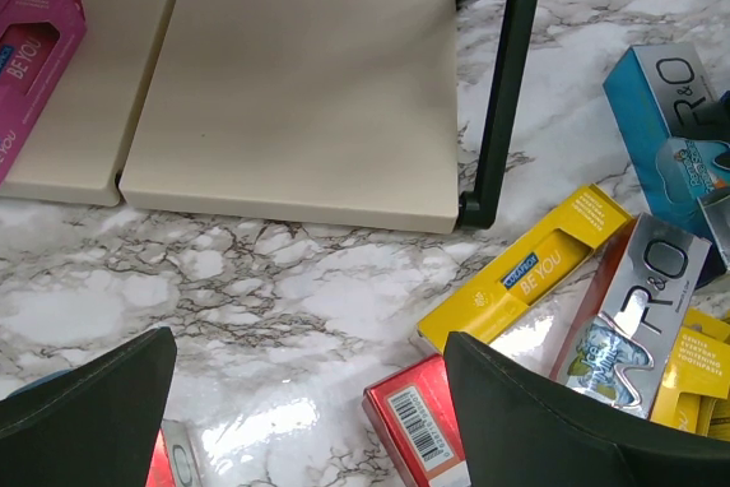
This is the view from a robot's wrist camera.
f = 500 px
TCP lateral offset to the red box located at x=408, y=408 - 2.0 in right
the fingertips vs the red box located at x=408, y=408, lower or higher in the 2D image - higher
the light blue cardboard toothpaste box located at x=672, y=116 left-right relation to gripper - right
